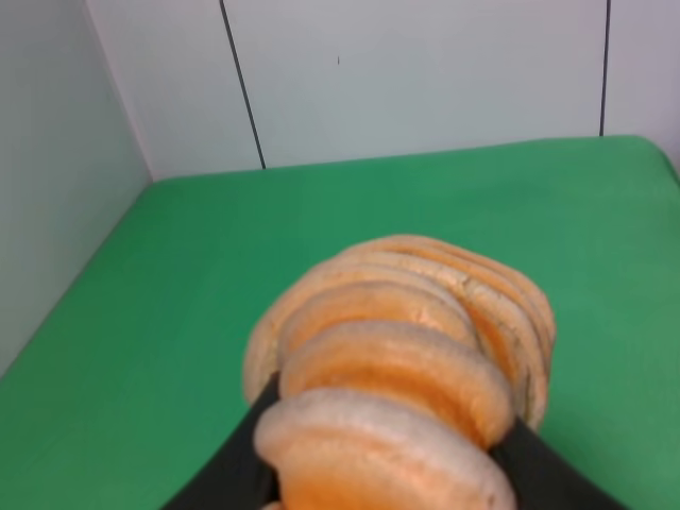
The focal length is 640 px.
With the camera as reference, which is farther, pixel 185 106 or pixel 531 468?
pixel 185 106

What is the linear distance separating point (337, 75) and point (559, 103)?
17.6 centimetres

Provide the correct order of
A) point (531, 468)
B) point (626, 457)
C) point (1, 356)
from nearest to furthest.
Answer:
point (531, 468)
point (626, 457)
point (1, 356)

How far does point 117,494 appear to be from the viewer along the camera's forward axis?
0.952 ft

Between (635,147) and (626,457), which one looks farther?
(635,147)

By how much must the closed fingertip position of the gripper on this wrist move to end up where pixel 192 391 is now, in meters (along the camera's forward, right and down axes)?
(0.223, -0.085, 0.041)

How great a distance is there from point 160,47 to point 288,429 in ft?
1.669

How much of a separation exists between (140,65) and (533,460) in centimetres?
53.3

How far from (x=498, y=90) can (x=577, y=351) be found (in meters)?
0.250

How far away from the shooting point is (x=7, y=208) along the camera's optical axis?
42.2cm

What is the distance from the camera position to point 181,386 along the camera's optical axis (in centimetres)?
35.1

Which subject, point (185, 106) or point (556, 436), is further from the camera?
point (185, 106)

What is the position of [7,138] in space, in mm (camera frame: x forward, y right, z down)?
(428, -222, -79)

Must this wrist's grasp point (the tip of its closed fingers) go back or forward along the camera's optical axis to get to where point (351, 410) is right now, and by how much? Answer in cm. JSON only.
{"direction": "back", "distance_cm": 4.2}

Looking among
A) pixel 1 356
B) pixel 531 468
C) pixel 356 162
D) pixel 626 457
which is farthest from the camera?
pixel 356 162

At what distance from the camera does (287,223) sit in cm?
47.6

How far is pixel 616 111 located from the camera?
0.505 metres

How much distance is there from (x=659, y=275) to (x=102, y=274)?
0.363 metres

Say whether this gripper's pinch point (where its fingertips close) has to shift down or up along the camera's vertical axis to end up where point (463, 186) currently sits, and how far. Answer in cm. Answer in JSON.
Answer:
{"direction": "up", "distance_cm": 8.3}

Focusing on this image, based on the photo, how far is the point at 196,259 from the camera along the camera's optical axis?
455 mm

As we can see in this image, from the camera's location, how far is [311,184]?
51.8 centimetres

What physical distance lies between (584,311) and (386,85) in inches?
10.04

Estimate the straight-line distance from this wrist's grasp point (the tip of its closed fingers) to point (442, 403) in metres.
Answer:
0.038

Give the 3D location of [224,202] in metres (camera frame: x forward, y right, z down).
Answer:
(0.517, -0.097, -0.045)

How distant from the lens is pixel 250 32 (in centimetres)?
51.1

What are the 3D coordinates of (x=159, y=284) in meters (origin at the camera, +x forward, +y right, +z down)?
(0.437, -0.126, 0.017)

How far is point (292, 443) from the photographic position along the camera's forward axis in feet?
0.268
